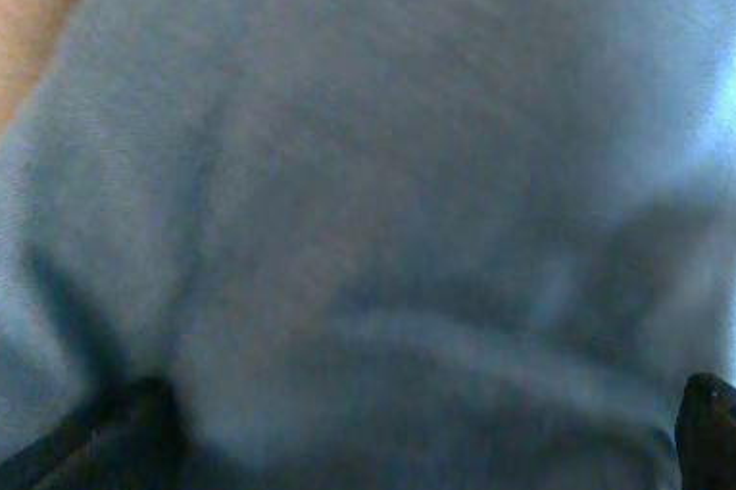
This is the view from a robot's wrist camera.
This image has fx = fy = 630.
Say whether the blue garment at (383, 185) is less than 7 cm from the pincer tips.
=> yes
